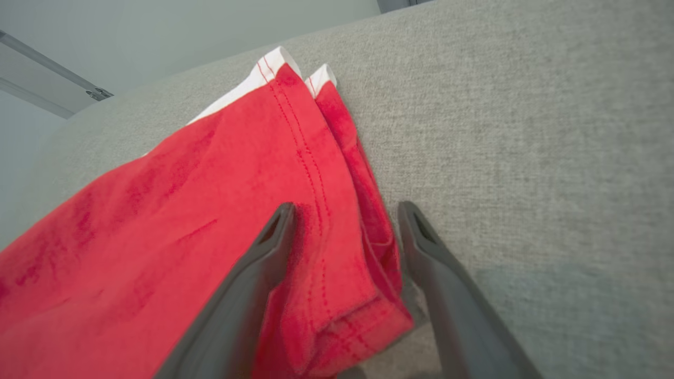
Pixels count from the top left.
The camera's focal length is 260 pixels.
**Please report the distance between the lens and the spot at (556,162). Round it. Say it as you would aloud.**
Eight centimetres

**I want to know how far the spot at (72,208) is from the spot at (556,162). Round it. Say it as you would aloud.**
Twenty-four centimetres

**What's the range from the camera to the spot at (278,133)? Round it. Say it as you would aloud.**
Thirteen centimetres

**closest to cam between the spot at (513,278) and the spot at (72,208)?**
The spot at (513,278)

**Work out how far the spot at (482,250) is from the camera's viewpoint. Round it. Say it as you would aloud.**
Eight centimetres

